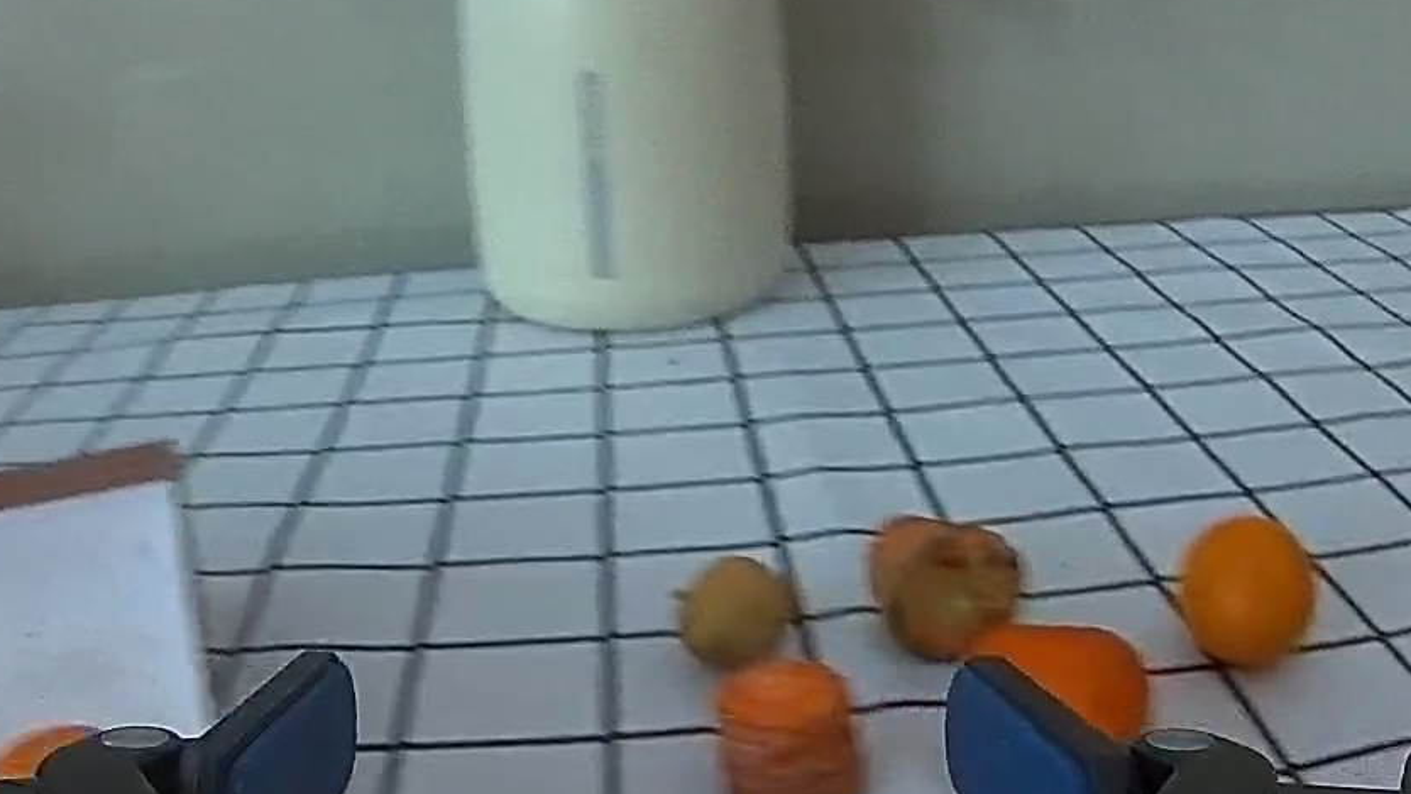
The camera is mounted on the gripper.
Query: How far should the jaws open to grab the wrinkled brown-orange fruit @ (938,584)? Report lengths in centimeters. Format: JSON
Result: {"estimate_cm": 3.5}
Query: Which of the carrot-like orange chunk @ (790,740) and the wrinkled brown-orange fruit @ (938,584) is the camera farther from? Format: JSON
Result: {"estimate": "wrinkled brown-orange fruit"}
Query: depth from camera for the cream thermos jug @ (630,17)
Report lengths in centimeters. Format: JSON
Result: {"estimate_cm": 46.3}
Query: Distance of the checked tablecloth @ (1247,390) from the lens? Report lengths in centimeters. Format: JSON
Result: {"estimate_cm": 41.5}
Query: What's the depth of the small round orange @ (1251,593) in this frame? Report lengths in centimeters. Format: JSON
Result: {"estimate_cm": 26.0}
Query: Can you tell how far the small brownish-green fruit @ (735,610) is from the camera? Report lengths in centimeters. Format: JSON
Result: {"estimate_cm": 28.1}
